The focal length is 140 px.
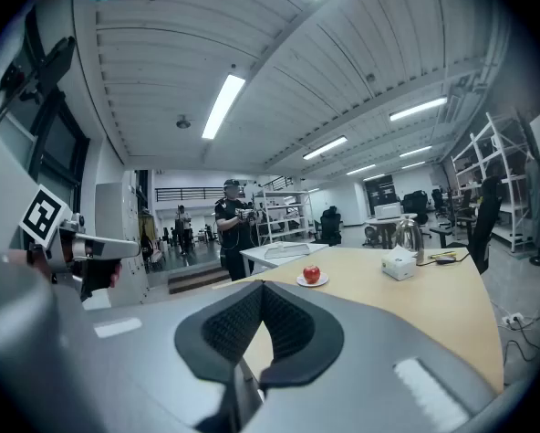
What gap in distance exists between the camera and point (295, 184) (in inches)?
200.79

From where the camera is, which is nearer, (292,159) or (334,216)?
(334,216)

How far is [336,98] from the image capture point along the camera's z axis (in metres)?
1.735

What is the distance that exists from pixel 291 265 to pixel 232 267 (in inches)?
38.19

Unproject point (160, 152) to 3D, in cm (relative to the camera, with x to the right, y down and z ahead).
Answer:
(-240.7, -140.9, 237.0)

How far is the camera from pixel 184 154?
277.2cm

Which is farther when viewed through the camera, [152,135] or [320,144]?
[320,144]

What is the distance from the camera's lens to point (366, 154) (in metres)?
4.046

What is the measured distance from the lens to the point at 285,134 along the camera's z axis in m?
2.765

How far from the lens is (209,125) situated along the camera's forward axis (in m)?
1.602

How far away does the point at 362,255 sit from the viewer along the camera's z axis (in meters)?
0.775

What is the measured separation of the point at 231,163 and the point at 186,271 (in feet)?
9.624

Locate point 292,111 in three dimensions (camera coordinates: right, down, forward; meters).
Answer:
(0.402, -1.822, 2.058)

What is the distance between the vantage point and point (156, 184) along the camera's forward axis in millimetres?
6038

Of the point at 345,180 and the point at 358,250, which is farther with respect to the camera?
the point at 345,180

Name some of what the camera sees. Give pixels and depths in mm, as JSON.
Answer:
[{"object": "apple", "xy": [311, 274], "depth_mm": 567}]

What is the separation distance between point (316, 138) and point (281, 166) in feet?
6.668

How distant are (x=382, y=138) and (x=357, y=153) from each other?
876 mm
